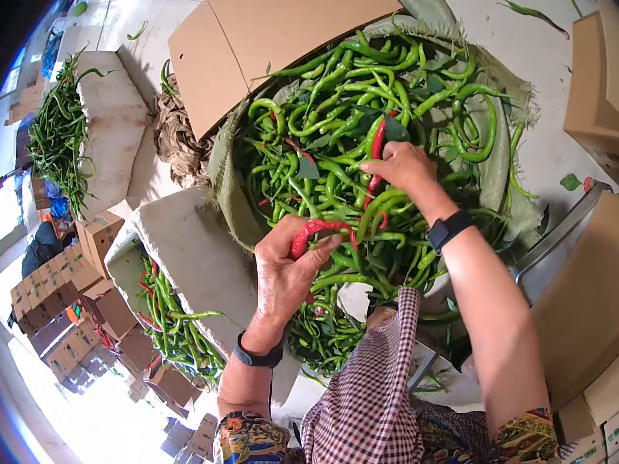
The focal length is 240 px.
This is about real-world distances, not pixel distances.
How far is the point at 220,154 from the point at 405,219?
368mm

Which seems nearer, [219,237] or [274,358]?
[274,358]

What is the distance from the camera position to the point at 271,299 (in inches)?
9.75

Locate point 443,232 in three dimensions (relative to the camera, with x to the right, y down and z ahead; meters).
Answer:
(0.150, 0.000, 0.237)

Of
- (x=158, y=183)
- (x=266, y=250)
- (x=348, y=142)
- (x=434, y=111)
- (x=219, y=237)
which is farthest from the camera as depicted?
(x=158, y=183)

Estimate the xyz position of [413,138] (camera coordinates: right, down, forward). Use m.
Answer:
(0.175, -0.164, 0.358)

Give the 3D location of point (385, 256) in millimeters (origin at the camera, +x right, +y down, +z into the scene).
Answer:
(139, 45, 418)

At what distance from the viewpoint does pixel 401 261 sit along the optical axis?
422mm

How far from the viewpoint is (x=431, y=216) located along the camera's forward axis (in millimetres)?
249

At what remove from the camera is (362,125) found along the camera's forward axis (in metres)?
0.368

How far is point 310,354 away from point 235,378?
16.56 inches

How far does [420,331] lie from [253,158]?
585 millimetres

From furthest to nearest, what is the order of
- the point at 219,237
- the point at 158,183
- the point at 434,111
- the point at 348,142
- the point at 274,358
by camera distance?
1. the point at 158,183
2. the point at 219,237
3. the point at 348,142
4. the point at 434,111
5. the point at 274,358

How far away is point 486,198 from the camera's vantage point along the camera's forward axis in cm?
33.7

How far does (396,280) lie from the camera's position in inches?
17.34

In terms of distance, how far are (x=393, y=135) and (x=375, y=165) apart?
0.200 feet

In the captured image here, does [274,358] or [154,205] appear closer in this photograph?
[274,358]

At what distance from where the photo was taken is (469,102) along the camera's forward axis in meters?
0.306

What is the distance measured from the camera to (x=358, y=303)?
0.581 metres

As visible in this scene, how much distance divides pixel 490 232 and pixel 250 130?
0.551m

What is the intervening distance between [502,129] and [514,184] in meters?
0.121

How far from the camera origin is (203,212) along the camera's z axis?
525mm

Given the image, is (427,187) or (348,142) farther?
(348,142)
